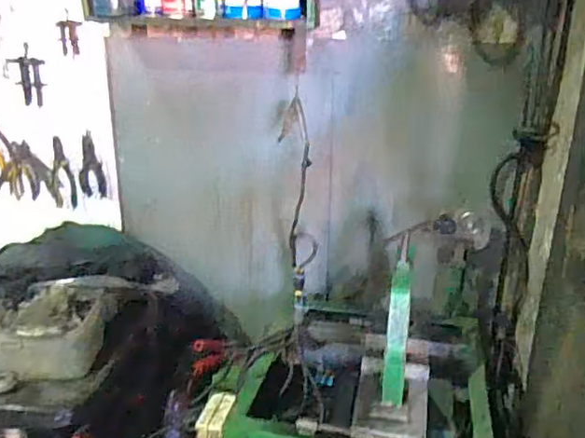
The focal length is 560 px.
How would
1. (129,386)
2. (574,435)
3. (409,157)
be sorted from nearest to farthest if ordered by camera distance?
(574,435), (129,386), (409,157)

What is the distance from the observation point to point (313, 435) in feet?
3.48

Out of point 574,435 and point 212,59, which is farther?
point 212,59

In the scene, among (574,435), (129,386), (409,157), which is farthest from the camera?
(409,157)

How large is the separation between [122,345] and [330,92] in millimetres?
748

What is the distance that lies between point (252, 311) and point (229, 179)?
369 millimetres

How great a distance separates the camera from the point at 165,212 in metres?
1.50

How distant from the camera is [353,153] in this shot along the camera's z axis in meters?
1.41

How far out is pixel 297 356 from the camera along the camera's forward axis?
130.4 centimetres

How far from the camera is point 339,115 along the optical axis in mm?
1376

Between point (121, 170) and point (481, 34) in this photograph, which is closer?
point (481, 34)

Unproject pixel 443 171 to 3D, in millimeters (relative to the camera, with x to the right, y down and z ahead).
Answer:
(379, -118, 1402)

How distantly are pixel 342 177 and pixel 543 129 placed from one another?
480 mm

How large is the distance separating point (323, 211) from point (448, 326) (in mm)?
418

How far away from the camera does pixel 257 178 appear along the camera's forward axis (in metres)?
1.44

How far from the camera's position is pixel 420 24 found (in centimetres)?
127.5

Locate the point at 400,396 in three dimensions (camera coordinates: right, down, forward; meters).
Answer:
(0.195, 0.320, 1.009)

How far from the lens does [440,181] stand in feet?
4.62

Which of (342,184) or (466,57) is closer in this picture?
(466,57)

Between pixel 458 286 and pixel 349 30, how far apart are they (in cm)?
66.3

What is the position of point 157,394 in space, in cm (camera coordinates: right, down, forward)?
(-31.8, 41.4, 133.7)

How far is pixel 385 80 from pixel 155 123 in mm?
577

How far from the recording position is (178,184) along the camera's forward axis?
147.4 cm
